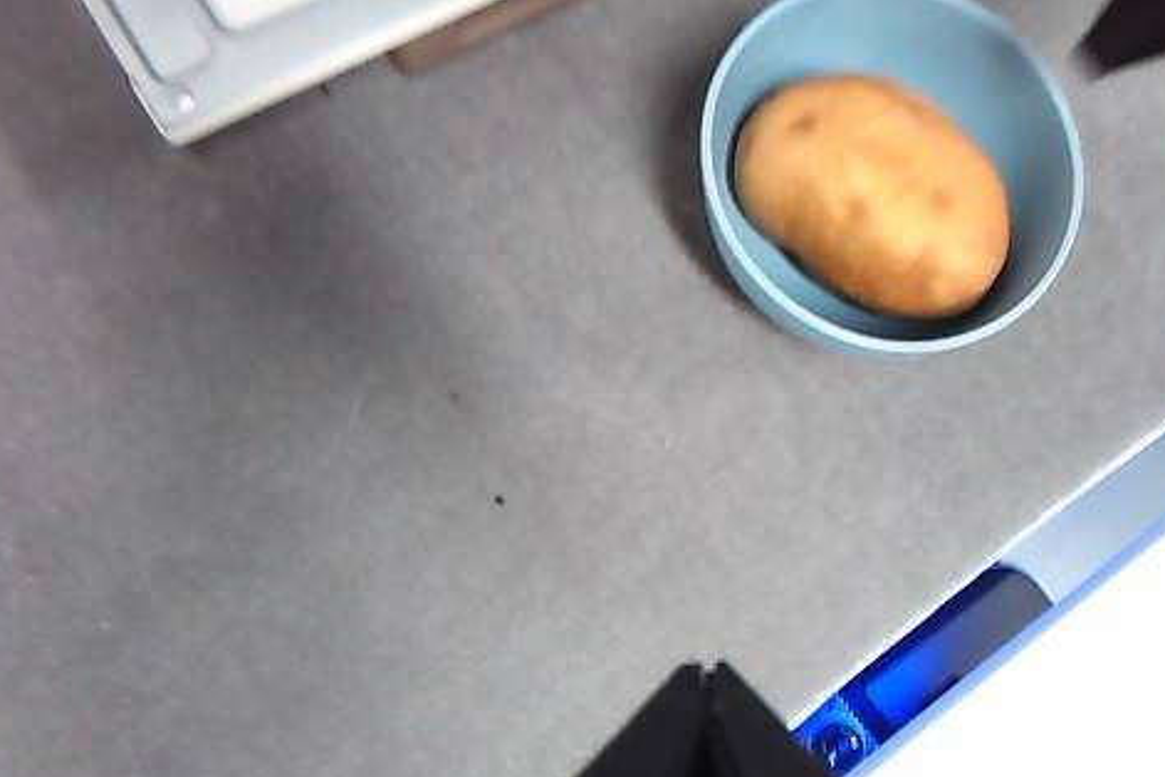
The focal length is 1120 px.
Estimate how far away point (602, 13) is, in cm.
39.3
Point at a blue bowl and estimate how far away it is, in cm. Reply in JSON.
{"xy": [918, 33], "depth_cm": 36.4}
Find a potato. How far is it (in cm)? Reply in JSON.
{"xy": [859, 174], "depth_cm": 33.4}
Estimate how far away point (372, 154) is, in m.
0.369
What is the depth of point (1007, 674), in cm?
36.3
